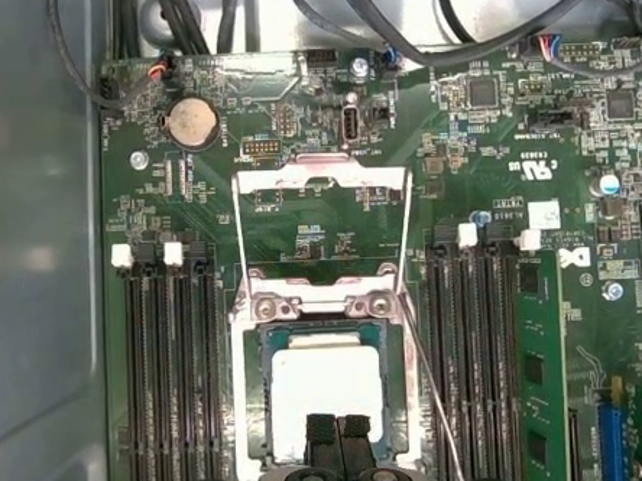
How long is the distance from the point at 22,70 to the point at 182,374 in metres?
0.13

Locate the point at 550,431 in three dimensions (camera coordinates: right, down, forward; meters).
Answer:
(0.084, 0.070, 0.214)

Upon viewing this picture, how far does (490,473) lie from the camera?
0.775 feet

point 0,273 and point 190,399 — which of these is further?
point 190,399

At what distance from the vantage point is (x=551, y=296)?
210 millimetres

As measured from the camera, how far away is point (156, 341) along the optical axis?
0.23m

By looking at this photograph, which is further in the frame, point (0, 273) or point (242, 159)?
point (242, 159)

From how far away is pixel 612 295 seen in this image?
0.24 meters

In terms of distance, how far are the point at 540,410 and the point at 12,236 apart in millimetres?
193

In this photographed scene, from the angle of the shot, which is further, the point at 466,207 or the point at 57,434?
the point at 466,207

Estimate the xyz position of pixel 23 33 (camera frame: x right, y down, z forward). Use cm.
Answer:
(-9.6, -6.7, 17.9)

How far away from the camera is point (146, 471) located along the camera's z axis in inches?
9.22

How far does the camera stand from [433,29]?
0.26 m

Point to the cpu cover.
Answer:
[323, 174]

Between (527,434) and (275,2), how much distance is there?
212mm

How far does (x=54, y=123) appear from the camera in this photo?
20.0cm

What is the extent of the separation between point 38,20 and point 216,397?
0.512 feet

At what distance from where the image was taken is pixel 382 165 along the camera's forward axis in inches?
9.43
